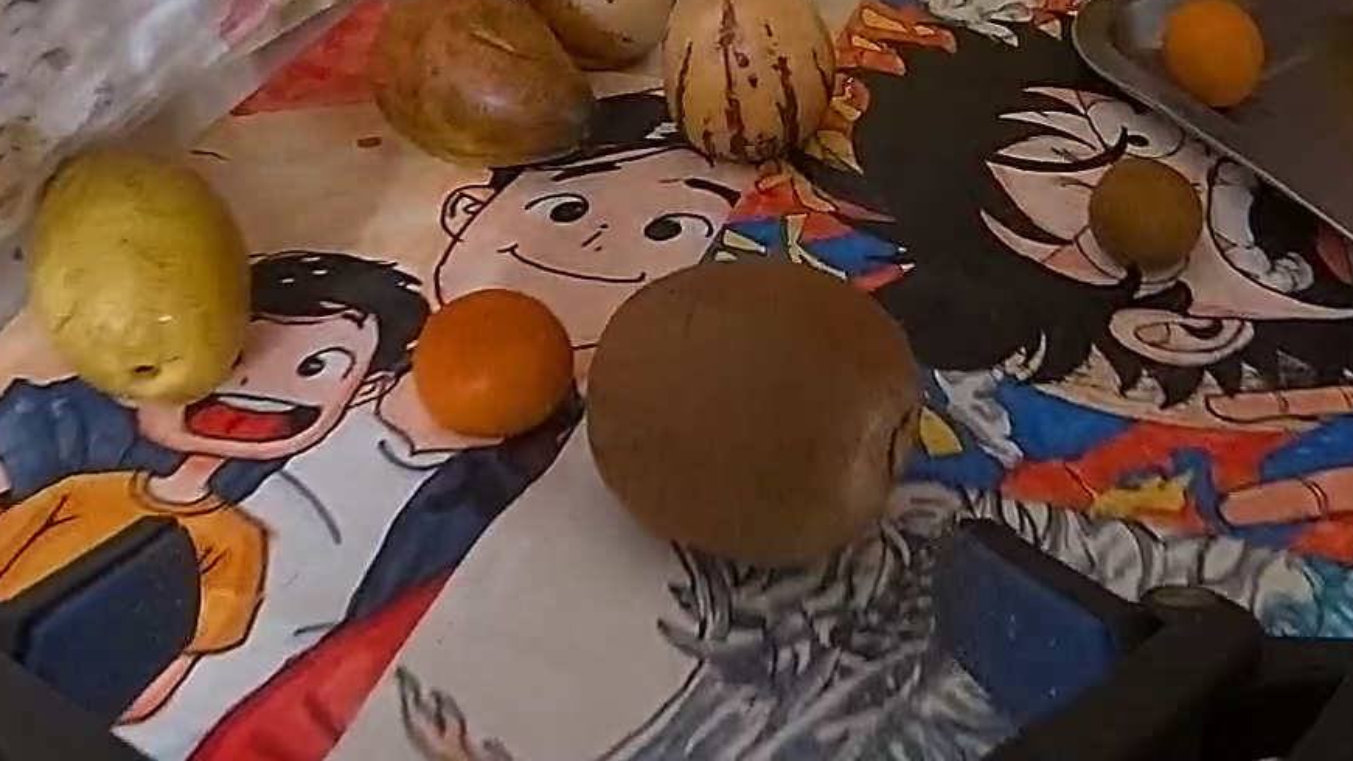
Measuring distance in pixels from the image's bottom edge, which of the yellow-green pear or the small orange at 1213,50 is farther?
the small orange
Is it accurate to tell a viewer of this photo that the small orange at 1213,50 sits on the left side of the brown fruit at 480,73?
no
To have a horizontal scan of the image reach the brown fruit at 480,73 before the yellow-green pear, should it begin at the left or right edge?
right
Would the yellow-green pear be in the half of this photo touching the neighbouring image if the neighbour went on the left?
yes
